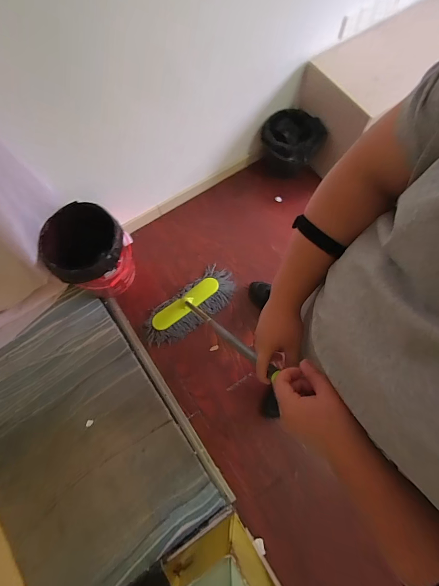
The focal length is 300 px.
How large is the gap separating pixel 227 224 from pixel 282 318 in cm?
127.4

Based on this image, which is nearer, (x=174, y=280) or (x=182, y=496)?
(x=182, y=496)

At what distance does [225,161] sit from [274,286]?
1451 millimetres

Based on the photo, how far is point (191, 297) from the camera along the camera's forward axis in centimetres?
149.8

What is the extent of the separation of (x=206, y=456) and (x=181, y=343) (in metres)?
0.505

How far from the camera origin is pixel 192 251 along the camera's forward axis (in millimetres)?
1675

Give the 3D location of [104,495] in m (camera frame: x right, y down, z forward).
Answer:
(-0.478, 0.835, 1.259)

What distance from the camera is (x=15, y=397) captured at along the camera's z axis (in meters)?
1.404

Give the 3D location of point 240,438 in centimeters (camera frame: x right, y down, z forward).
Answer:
(9.3, 64.0, 133.8)

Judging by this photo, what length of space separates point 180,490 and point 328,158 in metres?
1.742

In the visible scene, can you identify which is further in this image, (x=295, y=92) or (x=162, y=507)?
(x=295, y=92)

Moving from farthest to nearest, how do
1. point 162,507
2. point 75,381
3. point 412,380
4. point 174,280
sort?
point 174,280 → point 75,381 → point 162,507 → point 412,380

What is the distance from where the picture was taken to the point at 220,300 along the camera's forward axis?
60.15 inches

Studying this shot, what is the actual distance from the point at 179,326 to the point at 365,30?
1.743 metres

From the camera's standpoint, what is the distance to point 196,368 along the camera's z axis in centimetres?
144.4

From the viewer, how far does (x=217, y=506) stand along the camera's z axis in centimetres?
124.6

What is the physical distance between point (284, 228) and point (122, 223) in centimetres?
90.6

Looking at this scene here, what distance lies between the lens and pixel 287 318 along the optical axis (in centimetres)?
51.3

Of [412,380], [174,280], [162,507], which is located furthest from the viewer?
[174,280]

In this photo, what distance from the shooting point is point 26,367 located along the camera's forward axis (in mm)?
1452

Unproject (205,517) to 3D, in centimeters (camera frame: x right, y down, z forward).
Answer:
(-5.7, 91.0, 123.6)

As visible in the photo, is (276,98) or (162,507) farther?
(276,98)

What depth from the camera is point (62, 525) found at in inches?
48.61
